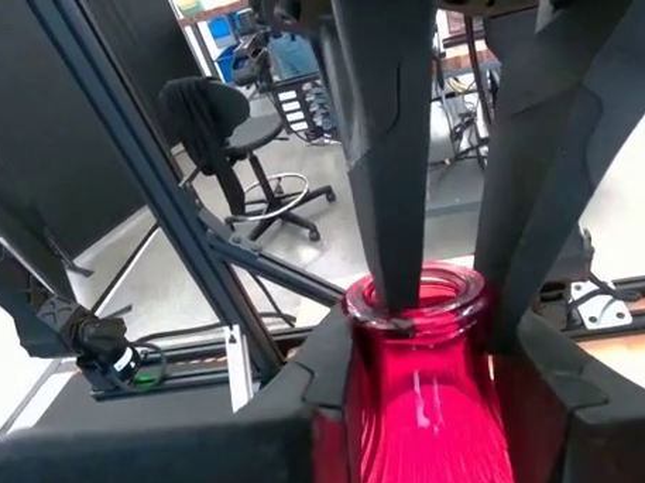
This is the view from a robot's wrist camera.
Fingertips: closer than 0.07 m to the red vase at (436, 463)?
yes
